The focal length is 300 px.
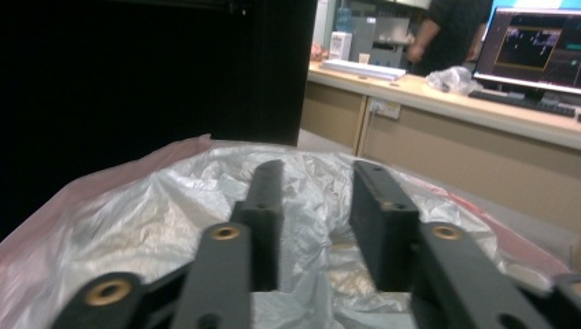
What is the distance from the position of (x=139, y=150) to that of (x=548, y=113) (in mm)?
1813

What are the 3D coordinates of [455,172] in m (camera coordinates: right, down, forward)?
(0.816, 0.036, 1.462)

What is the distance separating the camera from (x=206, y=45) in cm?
129.6

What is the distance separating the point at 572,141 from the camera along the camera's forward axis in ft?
3.711

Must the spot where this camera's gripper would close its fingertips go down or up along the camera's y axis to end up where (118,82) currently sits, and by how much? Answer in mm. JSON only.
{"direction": "up", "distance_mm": 309}

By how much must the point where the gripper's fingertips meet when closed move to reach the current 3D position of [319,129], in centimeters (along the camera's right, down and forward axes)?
(18.1, -23.1, 179.5)

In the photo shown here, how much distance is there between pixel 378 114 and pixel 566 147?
0.780 metres

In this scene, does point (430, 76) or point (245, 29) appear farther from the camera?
point (430, 76)

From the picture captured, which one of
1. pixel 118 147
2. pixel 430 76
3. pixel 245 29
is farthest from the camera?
pixel 430 76

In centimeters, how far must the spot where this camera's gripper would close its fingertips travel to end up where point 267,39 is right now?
139.4

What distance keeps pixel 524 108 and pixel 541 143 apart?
0.249 m

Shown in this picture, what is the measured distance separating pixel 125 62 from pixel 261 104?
2.071ft

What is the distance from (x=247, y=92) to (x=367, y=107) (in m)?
0.655

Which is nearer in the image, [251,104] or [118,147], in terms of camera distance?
[118,147]

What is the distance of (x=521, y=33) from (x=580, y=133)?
0.597 meters

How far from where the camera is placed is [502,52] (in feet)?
4.910

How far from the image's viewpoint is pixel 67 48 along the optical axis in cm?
95.2

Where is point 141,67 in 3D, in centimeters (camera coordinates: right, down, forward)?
(-56.9, -37.2, 113.8)

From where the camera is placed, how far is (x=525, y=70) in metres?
1.468

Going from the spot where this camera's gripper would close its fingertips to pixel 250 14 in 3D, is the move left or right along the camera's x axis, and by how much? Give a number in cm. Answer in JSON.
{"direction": "left", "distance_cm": 19.0}

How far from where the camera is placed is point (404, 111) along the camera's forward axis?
152.0 centimetres

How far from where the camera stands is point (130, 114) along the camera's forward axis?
3.830 feet

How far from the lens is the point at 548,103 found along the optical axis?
1.460 metres

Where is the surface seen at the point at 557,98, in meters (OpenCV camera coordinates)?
(1.331, -0.333, 1.476)

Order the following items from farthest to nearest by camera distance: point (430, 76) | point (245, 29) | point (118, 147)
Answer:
point (430, 76) > point (245, 29) > point (118, 147)

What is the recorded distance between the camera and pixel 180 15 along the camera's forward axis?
1.172 m
